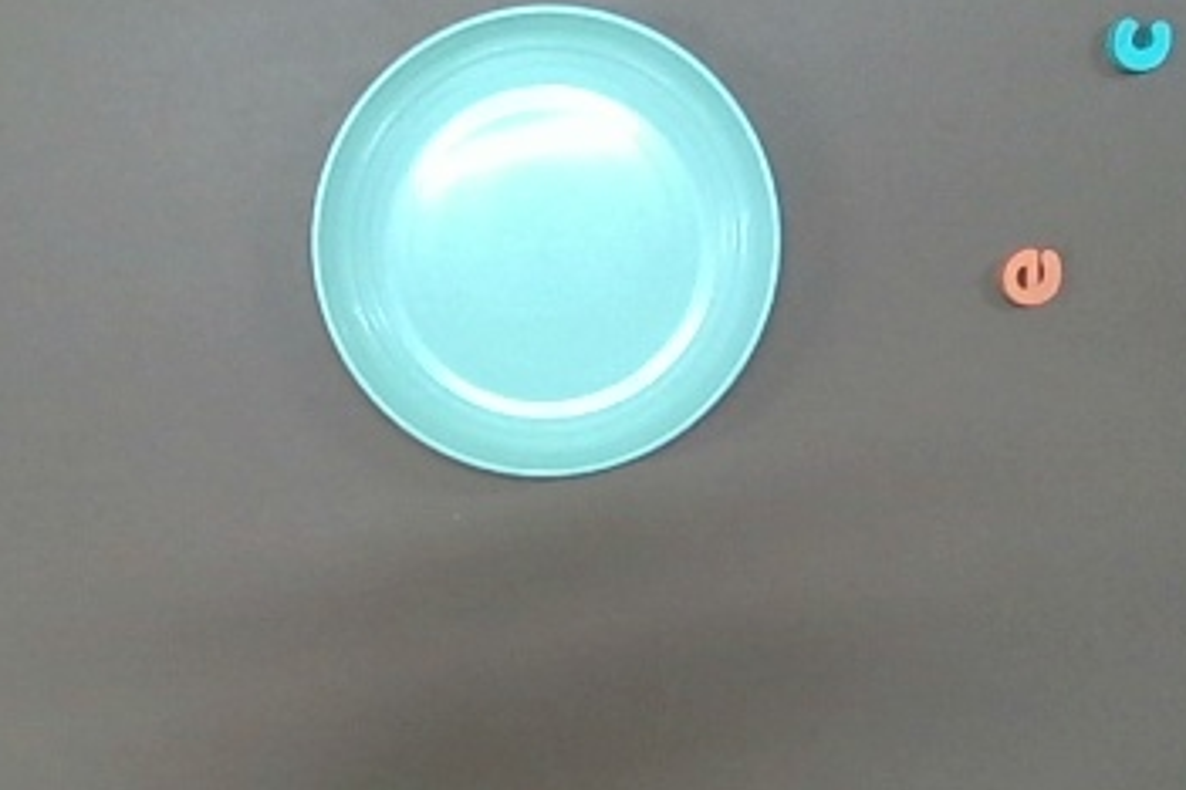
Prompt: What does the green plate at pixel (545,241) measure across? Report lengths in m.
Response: 0.199 metres

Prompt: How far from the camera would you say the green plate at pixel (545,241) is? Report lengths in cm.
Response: 57.0 centimetres

